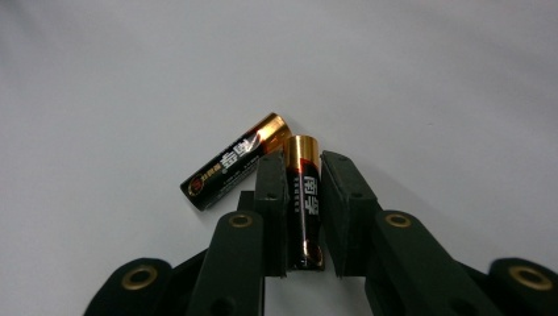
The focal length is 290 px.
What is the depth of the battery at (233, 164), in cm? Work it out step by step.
Physical size ≈ 4.8 cm
Endpoints: (190, 199), (285, 123)
Apparent size = √((285 − 190)² + (199 − 123)²) = 122 px
Distance from the camera = focal length × physical size ÷ apparent size = 290 × 4.8 ÷ 122 = 11.4 cm
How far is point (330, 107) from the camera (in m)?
0.132
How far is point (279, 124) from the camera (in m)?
0.118
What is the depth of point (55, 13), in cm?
19.9
